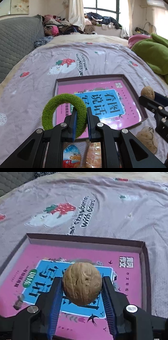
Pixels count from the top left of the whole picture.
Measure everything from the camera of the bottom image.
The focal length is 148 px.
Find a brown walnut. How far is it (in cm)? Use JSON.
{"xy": [82, 283], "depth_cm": 10.7}
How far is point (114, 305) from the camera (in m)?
0.078
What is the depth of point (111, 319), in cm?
7.3
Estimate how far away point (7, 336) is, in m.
0.057
